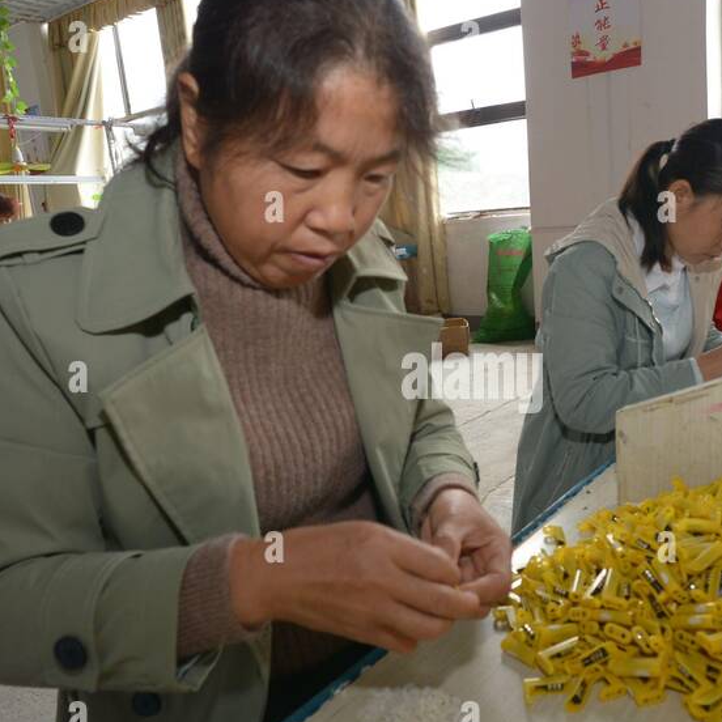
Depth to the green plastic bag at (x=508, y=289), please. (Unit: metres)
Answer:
It's about 4.508 metres away.
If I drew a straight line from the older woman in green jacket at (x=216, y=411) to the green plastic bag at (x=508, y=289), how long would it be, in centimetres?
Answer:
Estimated: 380.9 centimetres.
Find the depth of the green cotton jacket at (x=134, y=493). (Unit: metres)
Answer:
Around 0.784 metres.
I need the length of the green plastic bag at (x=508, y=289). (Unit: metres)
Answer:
About 0.586 metres.
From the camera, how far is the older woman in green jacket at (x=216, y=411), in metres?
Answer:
The depth is 0.797 metres.
